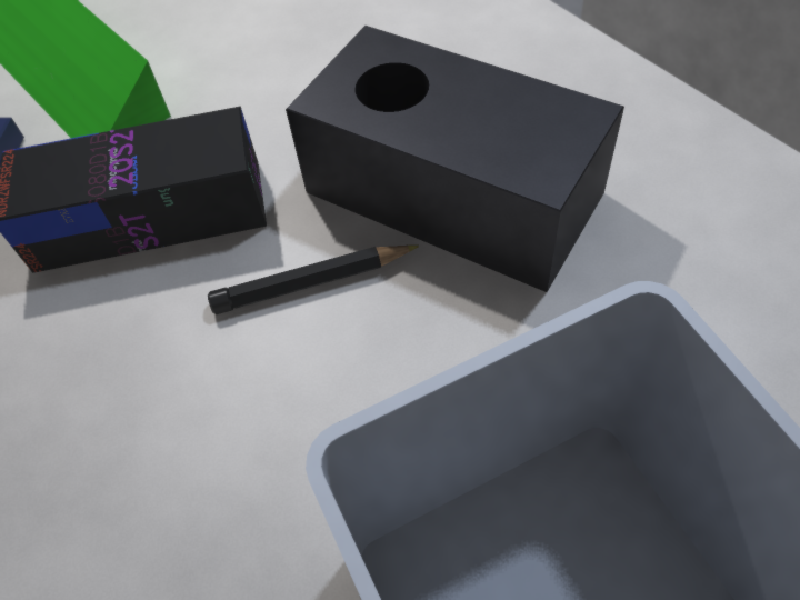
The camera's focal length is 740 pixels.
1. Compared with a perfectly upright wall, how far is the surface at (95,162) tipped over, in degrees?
90
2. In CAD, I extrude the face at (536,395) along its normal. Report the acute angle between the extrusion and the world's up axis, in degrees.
90
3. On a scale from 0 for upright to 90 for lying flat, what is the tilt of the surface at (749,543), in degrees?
0
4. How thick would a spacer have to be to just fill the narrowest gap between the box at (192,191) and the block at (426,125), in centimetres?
1.9
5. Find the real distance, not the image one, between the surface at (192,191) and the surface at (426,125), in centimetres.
9.7
